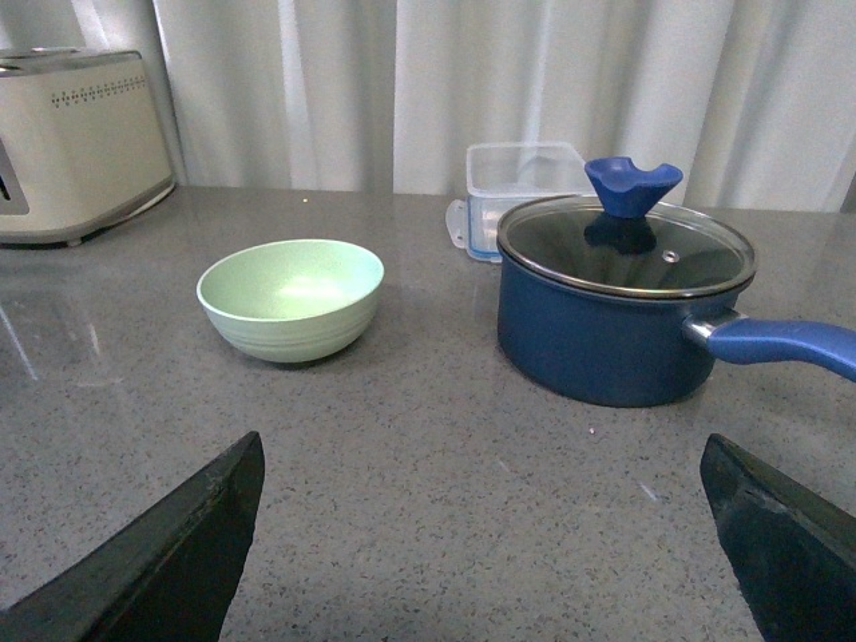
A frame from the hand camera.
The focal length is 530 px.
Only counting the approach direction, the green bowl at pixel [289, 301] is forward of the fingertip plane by 0.32 metres.
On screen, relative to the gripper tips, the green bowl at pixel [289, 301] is higher.
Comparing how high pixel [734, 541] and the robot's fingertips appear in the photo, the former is lower.
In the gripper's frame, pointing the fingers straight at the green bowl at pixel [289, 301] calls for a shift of 0.12 metres left and 0.13 metres down.
